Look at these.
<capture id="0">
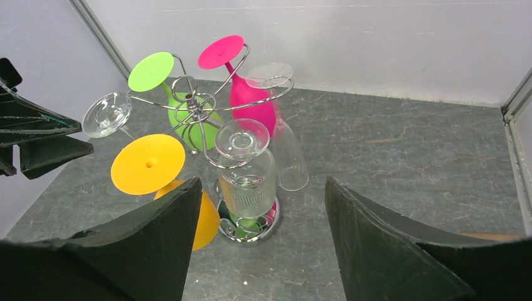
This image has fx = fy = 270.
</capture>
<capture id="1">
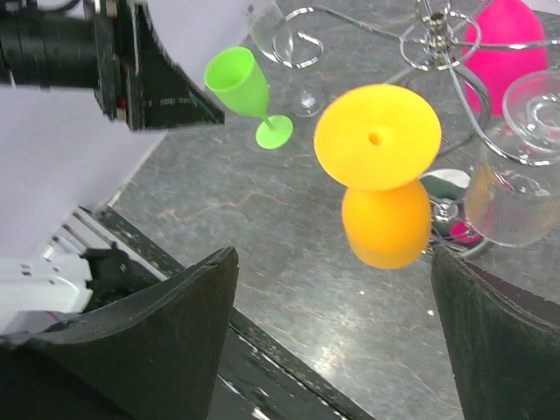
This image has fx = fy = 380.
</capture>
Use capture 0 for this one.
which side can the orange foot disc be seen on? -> left
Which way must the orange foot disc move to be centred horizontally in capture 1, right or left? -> left
